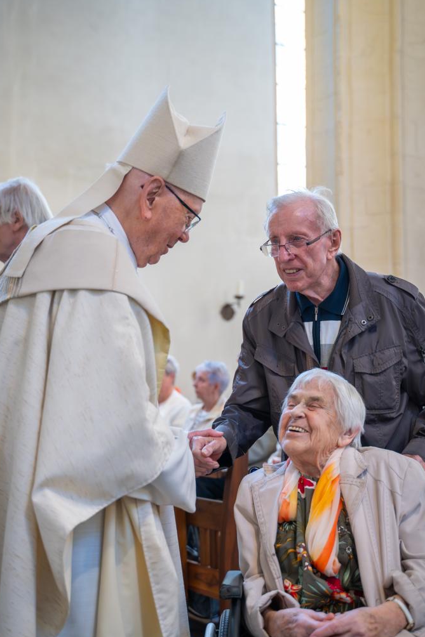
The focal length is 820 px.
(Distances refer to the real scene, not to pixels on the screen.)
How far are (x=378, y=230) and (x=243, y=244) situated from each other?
244cm

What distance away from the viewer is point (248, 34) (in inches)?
396

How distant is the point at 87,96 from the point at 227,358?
3.40 m

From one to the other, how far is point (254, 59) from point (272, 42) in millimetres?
363

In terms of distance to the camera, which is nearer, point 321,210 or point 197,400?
point 321,210

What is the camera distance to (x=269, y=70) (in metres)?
10.2

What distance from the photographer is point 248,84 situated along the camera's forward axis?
10.1m

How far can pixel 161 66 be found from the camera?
937cm

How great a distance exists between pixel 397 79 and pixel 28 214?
5.61m

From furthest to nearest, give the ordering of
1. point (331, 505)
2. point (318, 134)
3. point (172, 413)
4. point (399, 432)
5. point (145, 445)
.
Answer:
point (318, 134) → point (172, 413) → point (399, 432) → point (331, 505) → point (145, 445)

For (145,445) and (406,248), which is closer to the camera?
(145,445)

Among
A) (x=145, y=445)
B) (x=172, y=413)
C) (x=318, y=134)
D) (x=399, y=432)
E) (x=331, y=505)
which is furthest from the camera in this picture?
(x=318, y=134)

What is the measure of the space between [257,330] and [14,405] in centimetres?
120

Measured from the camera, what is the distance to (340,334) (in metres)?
2.84

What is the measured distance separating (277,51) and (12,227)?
8.07 m

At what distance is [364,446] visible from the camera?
9.00 feet

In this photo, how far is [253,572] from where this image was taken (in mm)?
2411

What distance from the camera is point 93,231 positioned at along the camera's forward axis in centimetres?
208

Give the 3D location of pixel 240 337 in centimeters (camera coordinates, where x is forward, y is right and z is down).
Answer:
(985, 34, 23)

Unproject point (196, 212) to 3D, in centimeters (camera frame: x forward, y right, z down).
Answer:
(232, -4, -30)

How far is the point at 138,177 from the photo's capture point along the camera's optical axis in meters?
2.23

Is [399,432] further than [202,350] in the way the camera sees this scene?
No

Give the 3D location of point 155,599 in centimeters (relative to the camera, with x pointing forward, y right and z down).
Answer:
(201, -14, 70)
